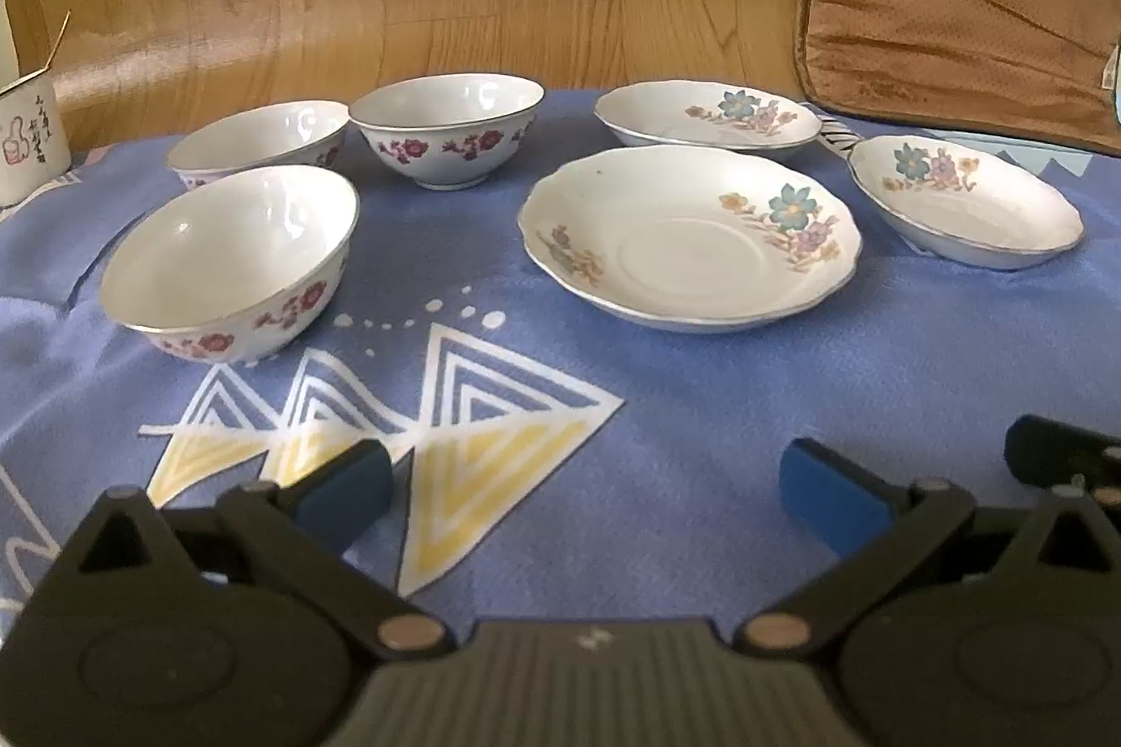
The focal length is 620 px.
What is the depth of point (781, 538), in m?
0.131
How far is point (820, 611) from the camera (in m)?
0.062
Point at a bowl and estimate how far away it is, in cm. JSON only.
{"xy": [446, 131], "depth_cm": 23.3}
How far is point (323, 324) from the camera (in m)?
0.190
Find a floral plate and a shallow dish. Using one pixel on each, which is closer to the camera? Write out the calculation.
Floral plate: at (668, 236), depth ≈ 22.8 cm
Shallow dish: at (954, 202), depth ≈ 26.2 cm
Compare the depths: 22.8 < 26.2
Closer: floral plate
